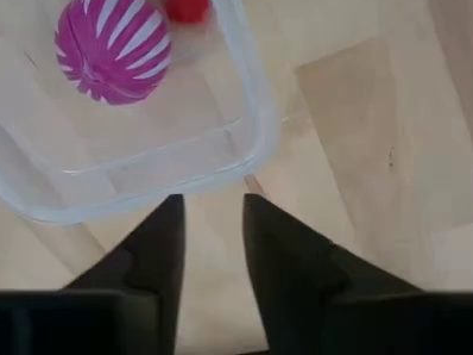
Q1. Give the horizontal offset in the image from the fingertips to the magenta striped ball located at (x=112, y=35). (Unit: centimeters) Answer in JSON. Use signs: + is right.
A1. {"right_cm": -4.1}

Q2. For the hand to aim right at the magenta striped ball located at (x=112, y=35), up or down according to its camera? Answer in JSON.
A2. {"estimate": "up"}

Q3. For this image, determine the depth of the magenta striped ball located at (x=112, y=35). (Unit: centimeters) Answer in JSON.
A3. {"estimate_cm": 16.3}

